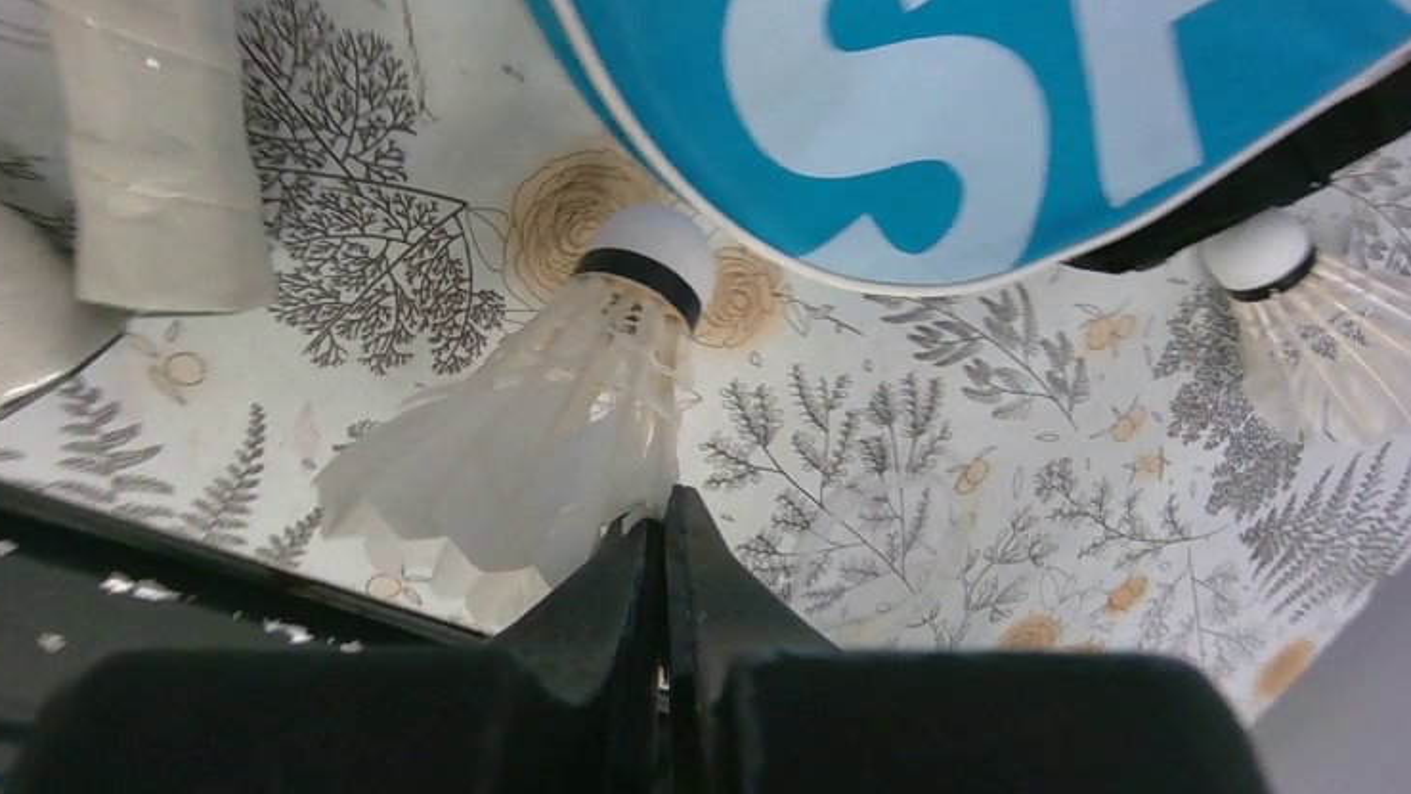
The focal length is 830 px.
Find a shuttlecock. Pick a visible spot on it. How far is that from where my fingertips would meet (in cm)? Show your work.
Where the fingertips would meet: pixel (665, 507), depth ≈ 14.9 cm
Shuttlecock: pixel (1356, 343), depth ≈ 25.3 cm
Ahead = object depth - fingertip depth = 25.3 - 14.9 = 10.4 cm
Right of the fingertips ≈ 21.3 cm
Down from the fingertips ≈ -3.7 cm
Straight-line distance = sqrt(ahead^2 + right^2 + down^2) = sqrt(10.4^2 + 21.3^2 + (-3.7)^2) = 24.0 cm
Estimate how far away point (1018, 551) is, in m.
0.306
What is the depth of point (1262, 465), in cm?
34.4
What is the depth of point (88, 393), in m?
0.167
